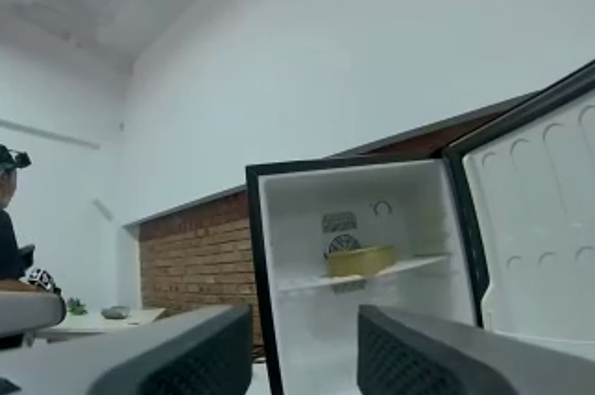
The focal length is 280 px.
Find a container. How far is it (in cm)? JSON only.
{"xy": [359, 255], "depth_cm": 50.4}
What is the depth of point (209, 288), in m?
1.547
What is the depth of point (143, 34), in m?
2.245
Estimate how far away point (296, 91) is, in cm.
128.1
